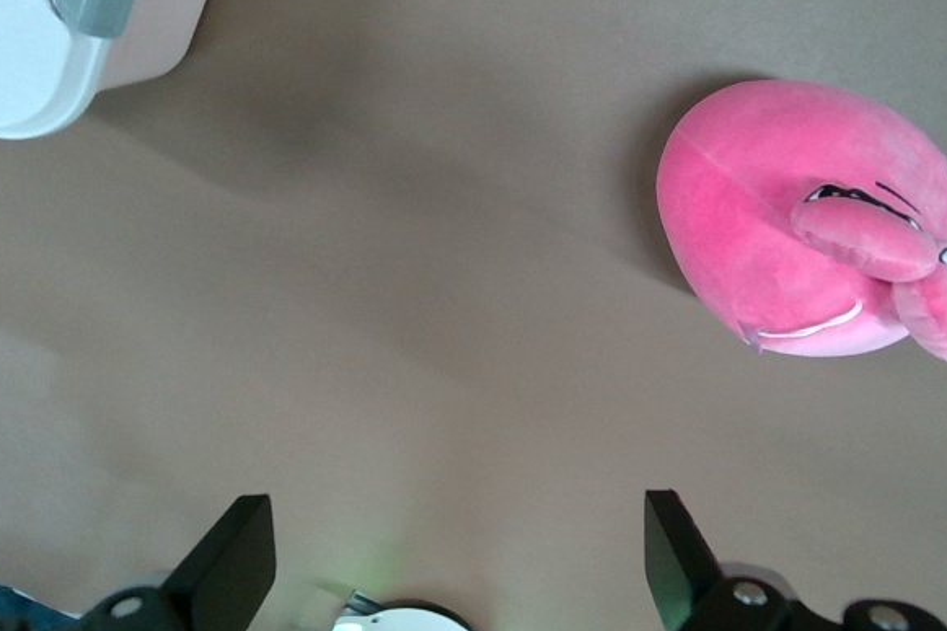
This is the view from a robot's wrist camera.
Give me the side offset to the toy seen at (807, 240), measured from the fingertips. No need to be exact. Don't use digits. Right: sixteen centimetres
Distance from the jaw tips to the toy seen at (807, 240) along the approach axis? No need to be exact. Don't use digits. Fourteen centimetres
How far up or down in the gripper frame must the TCP shift to be aligned with the toy seen at (807, 240)? No need to be exact. Don't use digits. Up: six centimetres
